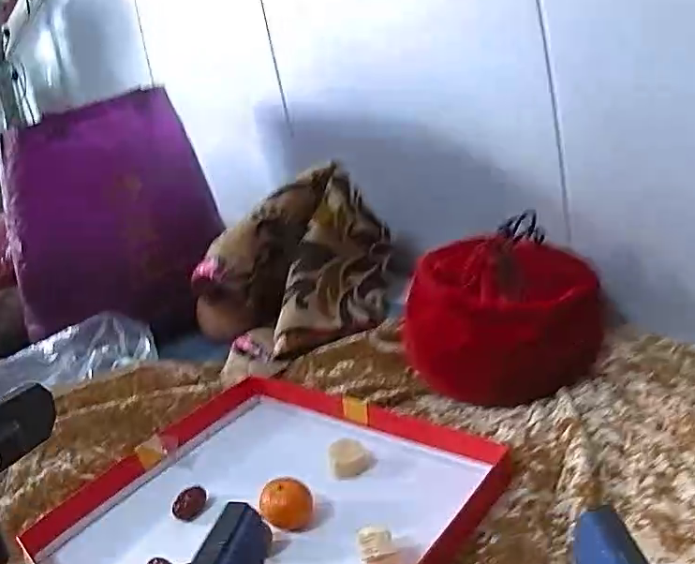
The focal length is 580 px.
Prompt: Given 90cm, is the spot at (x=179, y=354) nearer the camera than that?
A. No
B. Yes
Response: B

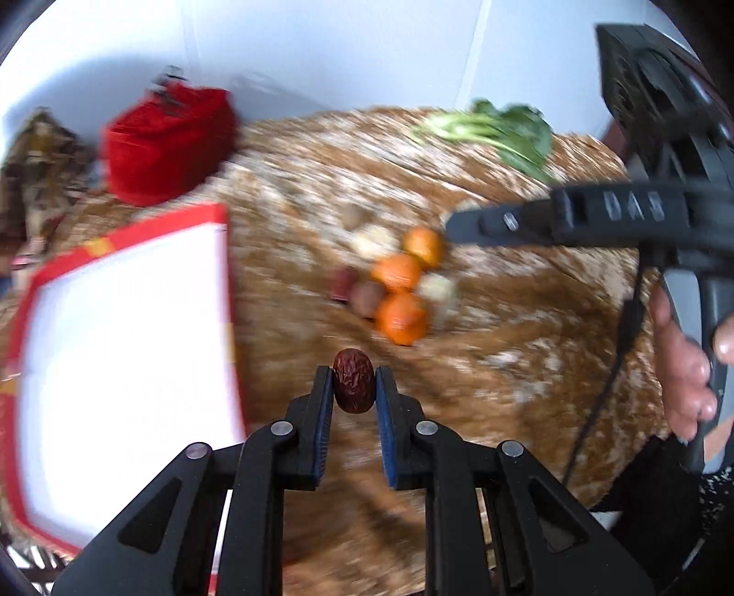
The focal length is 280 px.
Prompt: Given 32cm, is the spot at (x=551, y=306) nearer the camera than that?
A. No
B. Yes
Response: B

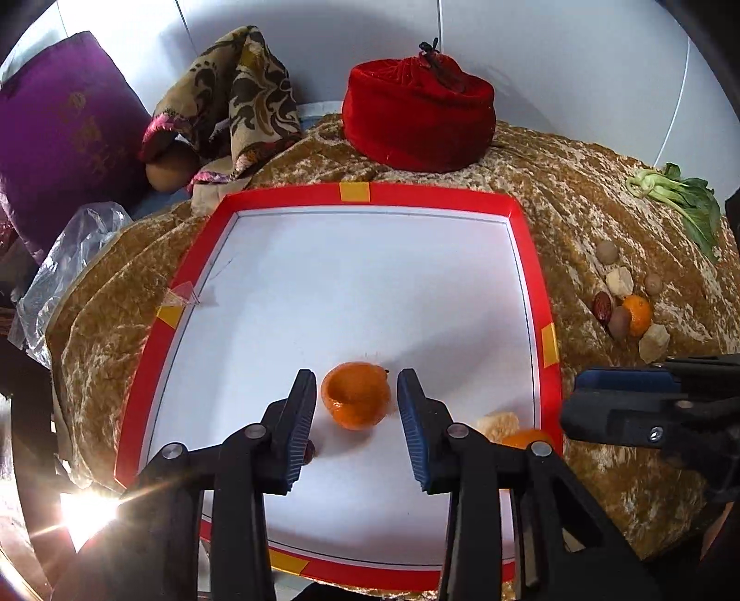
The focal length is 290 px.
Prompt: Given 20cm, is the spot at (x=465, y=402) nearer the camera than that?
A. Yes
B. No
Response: A

